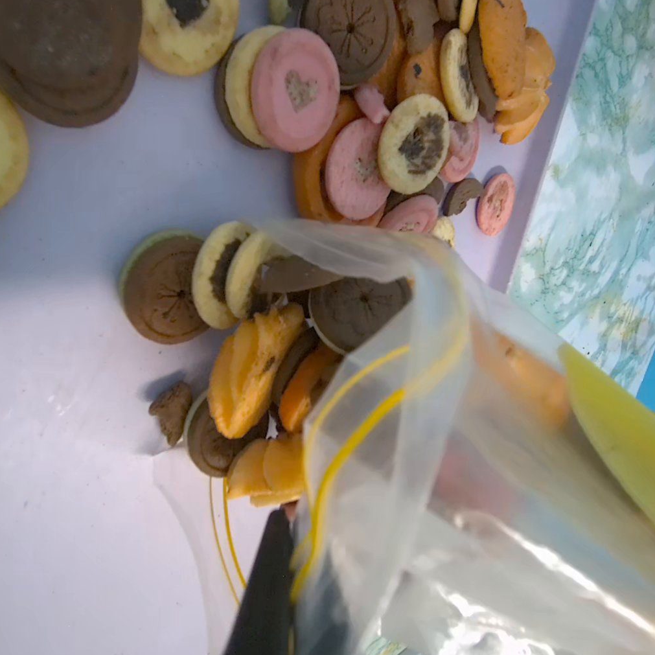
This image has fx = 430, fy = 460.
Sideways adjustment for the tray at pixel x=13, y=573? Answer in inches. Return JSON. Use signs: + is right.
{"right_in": -3.3}
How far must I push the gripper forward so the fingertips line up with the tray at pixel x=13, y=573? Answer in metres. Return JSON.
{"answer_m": 0.020}
